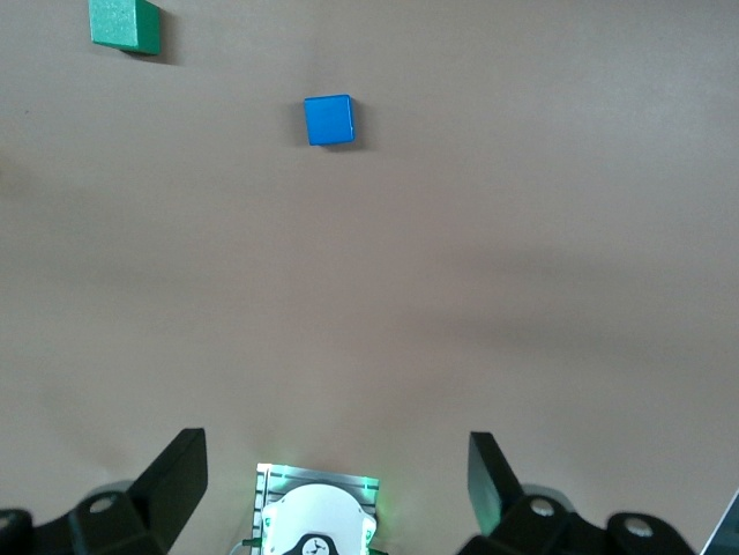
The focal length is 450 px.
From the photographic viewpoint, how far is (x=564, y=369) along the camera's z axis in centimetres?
64.6

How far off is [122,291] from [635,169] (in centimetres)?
69.0

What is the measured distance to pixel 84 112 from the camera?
0.533 metres

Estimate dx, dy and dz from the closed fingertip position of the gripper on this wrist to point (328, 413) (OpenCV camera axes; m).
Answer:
(-0.055, 0.142, 0.511)

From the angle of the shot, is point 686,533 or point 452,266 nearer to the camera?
point 452,266

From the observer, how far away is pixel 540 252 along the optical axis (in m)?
0.587

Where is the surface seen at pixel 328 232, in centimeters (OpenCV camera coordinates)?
(-5.7, -6.0, 58.1)

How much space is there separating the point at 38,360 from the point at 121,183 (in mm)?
308

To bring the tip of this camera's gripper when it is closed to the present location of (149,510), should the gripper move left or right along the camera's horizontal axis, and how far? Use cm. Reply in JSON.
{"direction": "left", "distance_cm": 4.6}

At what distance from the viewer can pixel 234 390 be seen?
663mm

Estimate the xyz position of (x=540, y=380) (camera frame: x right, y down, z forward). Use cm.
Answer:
(24.7, 14.9, 65.3)

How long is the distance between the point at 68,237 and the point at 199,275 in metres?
0.176

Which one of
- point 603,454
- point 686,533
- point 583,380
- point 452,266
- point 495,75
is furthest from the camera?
point 686,533

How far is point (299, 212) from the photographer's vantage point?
57.2cm

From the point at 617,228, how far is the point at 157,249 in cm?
60.3

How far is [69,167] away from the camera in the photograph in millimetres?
555

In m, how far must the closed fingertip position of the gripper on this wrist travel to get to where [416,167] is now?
0.441

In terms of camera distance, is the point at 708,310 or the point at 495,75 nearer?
the point at 495,75

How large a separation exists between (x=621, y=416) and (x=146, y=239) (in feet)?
2.397

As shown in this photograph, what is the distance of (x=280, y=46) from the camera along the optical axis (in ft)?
1.666

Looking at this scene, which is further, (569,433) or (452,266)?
(569,433)

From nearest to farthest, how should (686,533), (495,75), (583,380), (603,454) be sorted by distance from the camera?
(495,75) → (583,380) → (603,454) → (686,533)

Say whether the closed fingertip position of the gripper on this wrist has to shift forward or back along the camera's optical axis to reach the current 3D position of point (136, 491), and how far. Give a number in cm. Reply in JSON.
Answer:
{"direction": "back", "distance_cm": 4.9}

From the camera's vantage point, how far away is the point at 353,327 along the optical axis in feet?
2.056

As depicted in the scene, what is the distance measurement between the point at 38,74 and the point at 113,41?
5.35 inches

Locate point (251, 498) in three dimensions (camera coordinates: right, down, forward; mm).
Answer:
(-200, 362, 733)

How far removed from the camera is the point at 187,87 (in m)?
0.523
